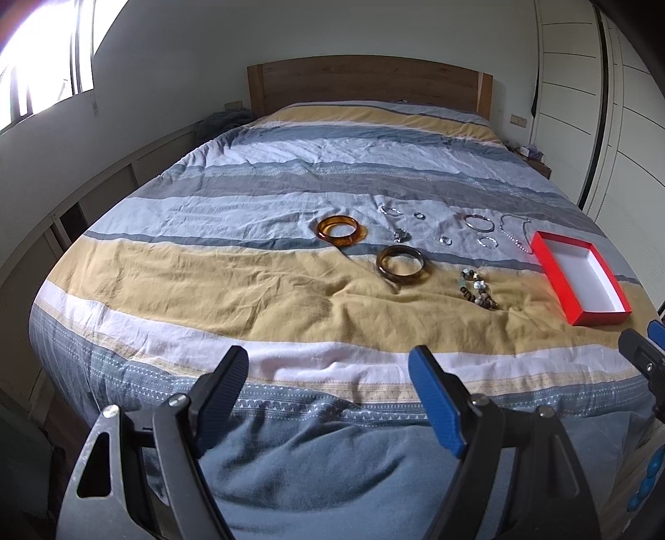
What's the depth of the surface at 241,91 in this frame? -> 1.561 metres
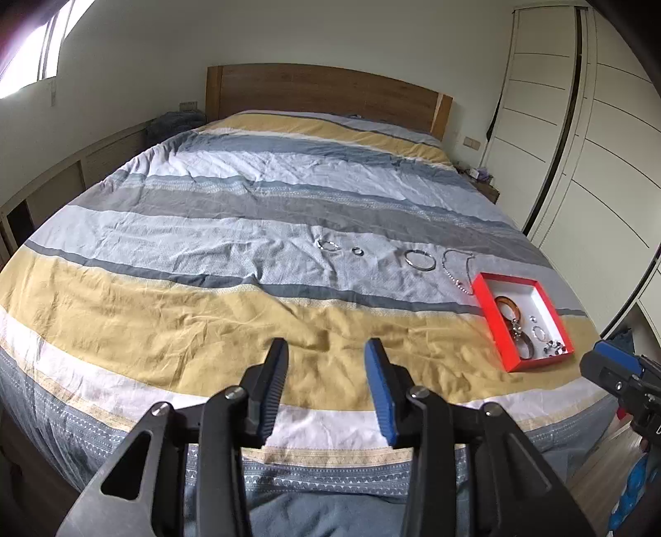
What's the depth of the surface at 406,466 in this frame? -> 0.198 metres
